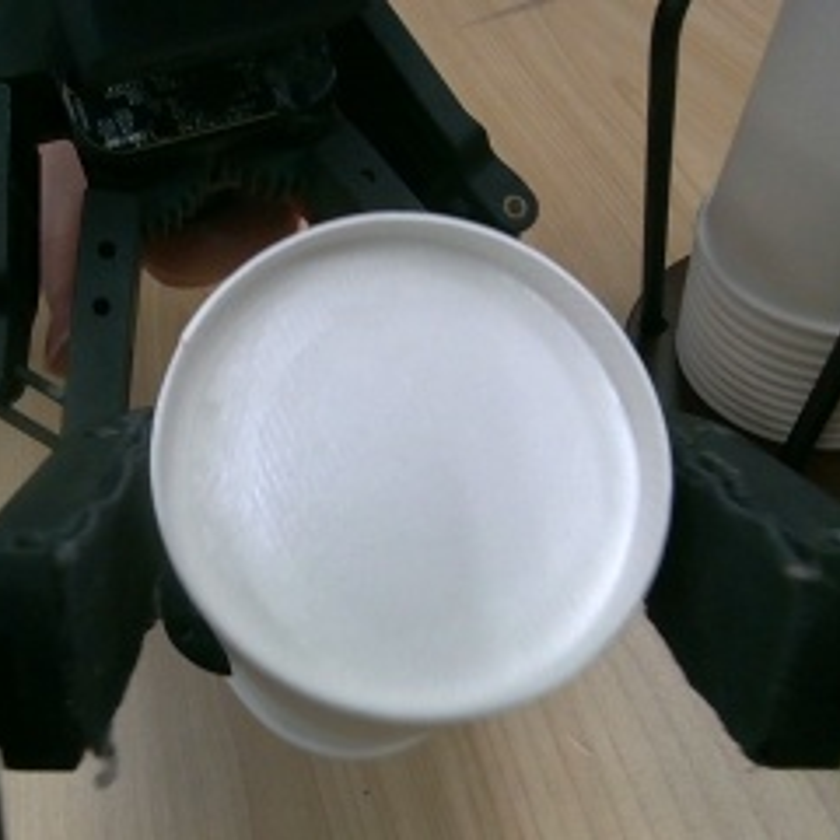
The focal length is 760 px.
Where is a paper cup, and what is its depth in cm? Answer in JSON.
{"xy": [411, 467], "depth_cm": 7.7}
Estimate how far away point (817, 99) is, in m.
0.153
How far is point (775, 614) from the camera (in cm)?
6.8
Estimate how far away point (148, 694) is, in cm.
23.2
